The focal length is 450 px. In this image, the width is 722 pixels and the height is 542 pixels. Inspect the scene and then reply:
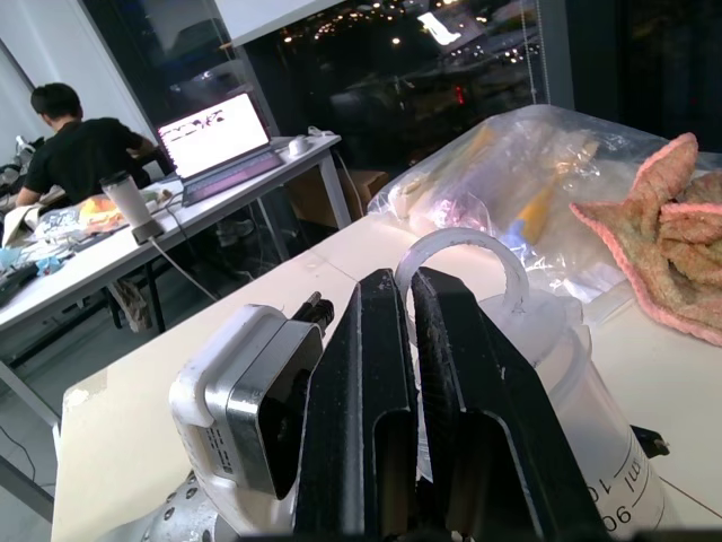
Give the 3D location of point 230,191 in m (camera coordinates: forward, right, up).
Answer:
(1.390, -0.389, 0.239)

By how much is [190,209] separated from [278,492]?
1.35 meters

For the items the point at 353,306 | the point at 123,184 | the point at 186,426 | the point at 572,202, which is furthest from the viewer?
the point at 123,184

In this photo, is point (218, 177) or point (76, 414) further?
point (218, 177)

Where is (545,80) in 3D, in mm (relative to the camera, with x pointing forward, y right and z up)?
(951, 406, 401)

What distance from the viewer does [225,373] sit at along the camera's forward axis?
0.12 m

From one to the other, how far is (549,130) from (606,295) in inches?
12.05

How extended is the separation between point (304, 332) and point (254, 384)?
28 mm

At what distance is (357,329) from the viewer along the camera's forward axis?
7.4 centimetres

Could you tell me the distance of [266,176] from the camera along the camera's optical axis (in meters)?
1.43

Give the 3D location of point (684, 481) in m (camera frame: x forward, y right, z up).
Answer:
(0.268, 0.199, -0.130)

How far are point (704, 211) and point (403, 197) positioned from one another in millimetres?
358

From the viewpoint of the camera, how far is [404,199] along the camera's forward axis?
64.6 cm

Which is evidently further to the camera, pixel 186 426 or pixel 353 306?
pixel 186 426

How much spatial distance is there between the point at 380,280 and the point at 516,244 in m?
0.43

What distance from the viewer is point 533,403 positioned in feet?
0.21

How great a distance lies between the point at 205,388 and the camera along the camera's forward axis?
116mm

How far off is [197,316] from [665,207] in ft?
1.94

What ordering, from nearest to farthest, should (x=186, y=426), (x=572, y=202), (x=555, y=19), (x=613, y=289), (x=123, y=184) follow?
1. (x=186, y=426)
2. (x=613, y=289)
3. (x=572, y=202)
4. (x=555, y=19)
5. (x=123, y=184)

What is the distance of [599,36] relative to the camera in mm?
956

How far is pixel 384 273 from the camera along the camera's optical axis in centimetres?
9.3

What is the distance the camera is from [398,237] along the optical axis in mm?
651

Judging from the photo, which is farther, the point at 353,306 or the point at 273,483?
the point at 273,483
